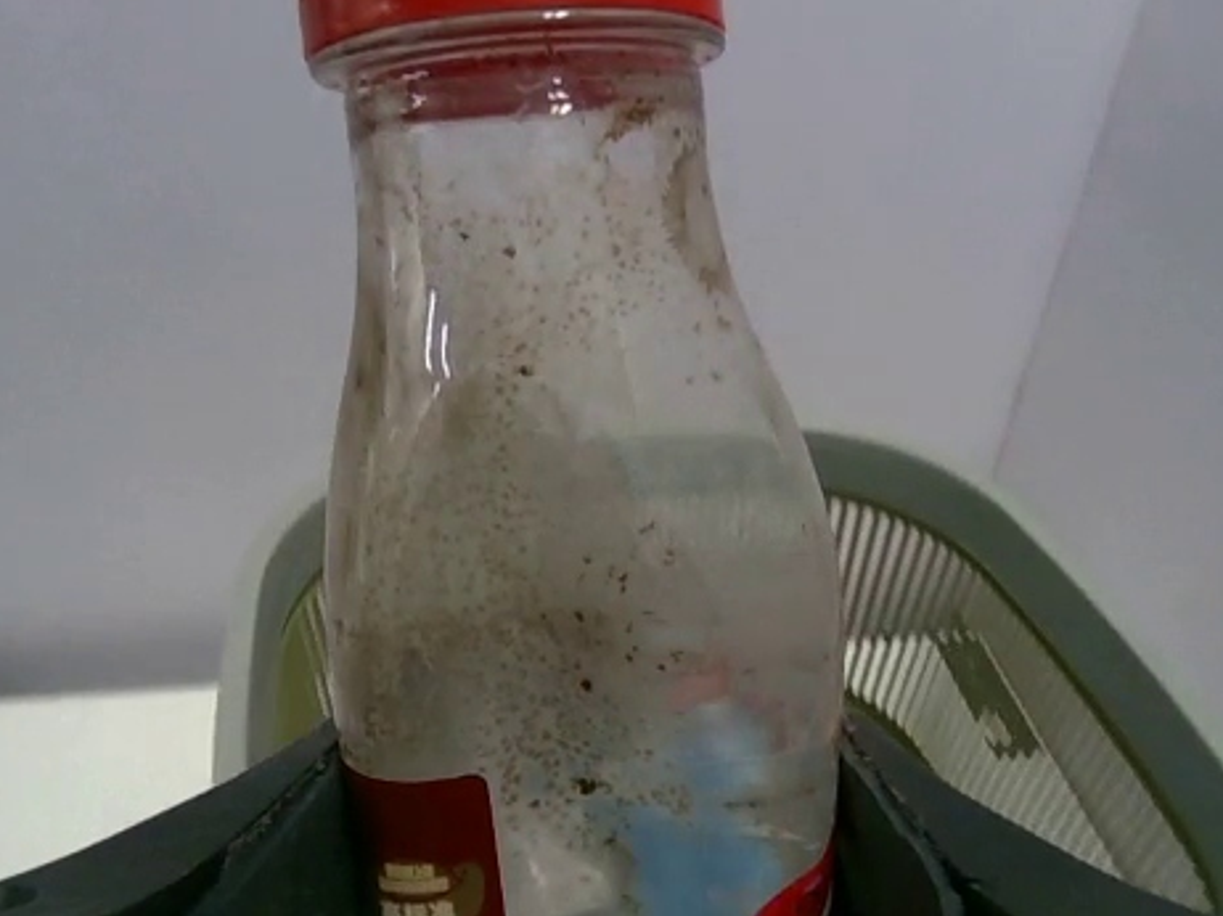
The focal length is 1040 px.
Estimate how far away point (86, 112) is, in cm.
47.6
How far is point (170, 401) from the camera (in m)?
0.57
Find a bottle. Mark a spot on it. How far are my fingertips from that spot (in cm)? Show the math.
Where the fingertips would meet: pixel (610, 719), depth ≈ 14.9 cm
Bottle: pixel (581, 554), depth ≈ 9.4 cm
Ahead = object depth - fingertip depth = 9.4 - 14.9 = -5.5 cm
Right of the fingertips ≈ 0.0 cm
Down from the fingertips ≈ -2.1 cm
Distance = √(ahead² + right² + down²) = √((-5.5)² + 0.0² + (-2.1)²) = 5.9 cm
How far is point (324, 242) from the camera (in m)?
0.54
